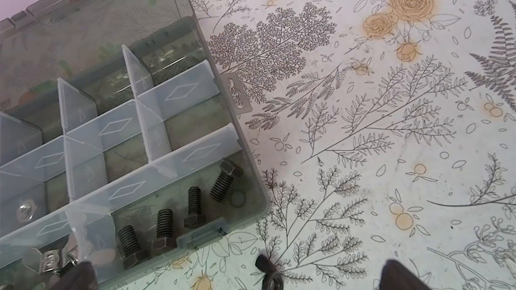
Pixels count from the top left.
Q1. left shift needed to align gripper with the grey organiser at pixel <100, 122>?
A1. yes

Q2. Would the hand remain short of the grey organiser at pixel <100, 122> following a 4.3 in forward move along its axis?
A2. yes

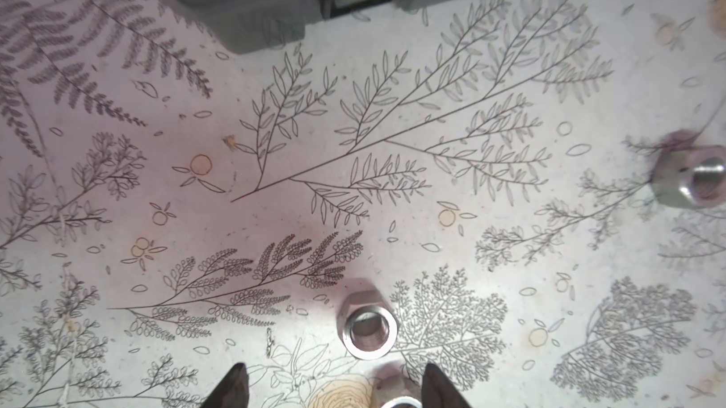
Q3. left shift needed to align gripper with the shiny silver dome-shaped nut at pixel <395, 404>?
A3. no

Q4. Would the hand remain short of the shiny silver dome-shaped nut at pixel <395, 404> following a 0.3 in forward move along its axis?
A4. yes

